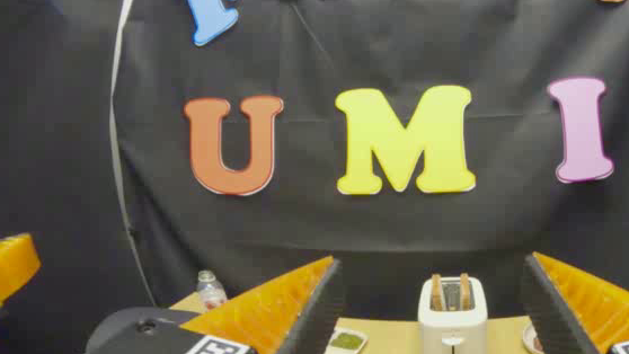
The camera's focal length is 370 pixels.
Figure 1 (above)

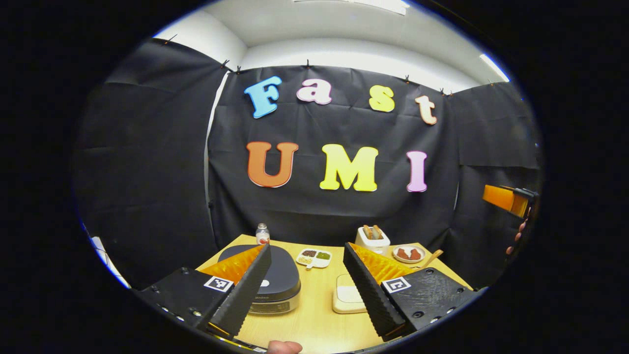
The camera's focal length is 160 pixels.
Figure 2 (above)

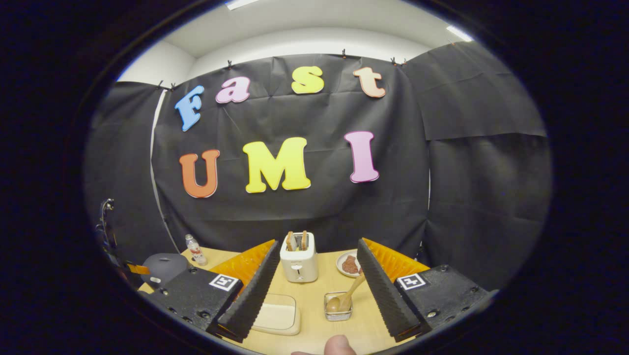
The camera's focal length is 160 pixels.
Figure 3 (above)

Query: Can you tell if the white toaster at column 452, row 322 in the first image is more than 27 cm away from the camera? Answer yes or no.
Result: Yes.
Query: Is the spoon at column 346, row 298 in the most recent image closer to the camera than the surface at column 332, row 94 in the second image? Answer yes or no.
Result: Yes.
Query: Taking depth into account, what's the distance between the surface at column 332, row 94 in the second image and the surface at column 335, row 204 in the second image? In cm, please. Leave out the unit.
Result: 80.9
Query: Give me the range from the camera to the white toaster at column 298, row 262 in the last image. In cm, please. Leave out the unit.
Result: 47.9
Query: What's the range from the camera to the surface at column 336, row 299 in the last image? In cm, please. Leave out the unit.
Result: 32.4
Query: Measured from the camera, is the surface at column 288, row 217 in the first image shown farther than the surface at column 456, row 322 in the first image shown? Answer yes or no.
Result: Yes.
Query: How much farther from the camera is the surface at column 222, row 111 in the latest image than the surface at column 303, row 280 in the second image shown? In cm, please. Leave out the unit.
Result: 29.4
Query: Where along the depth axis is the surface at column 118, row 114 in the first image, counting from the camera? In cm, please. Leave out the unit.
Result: 101.2
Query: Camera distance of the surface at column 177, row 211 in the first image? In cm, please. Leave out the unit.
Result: 107.5
